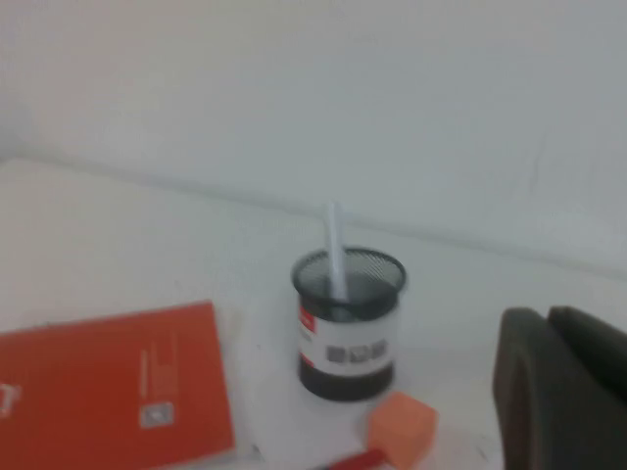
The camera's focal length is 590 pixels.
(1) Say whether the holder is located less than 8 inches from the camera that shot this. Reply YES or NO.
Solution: NO
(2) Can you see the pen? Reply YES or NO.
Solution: YES
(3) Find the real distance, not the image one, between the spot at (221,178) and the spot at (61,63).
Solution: 11.8 inches
